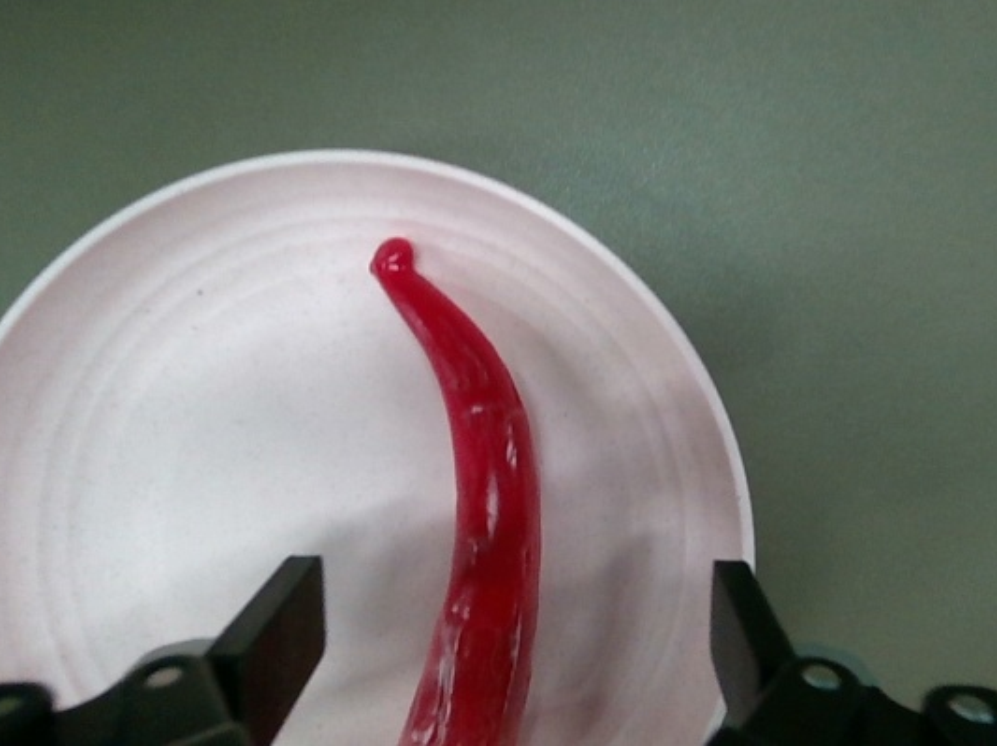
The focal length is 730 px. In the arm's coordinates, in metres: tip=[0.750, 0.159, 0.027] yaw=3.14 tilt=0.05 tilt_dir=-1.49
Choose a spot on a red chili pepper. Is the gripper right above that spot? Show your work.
Red chili pepper: at (470, 700)
Spot straight below the gripper: (521, 566)
Gap right in the image ~ -0.012 m
Gap up in the image ~ -0.028 m
Image right, in the arm's axes = (cos(yaw), sin(yaw)) = (cos(3.14), sin(3.14)) = (-1.000, 0.002)
Image up, in the arm's axes = (-sin(yaw), cos(yaw)) = (-0.002, -1.000)
Move = gap right * image right + gap up * image up = -0.012 * (-1.000, 0.002) + (-0.028) * (-0.002, -1.000) = (0.012, 0.028) m
New position = tip + move = (0.750, 0.159) + (0.012, 0.028) = (0.762, 0.187) m
Length of the move = sqrt(0.012**2 + 0.028**2) = 0.030 m
Lined up (within 0.02 m)? 0.030 >= 0.02, so no
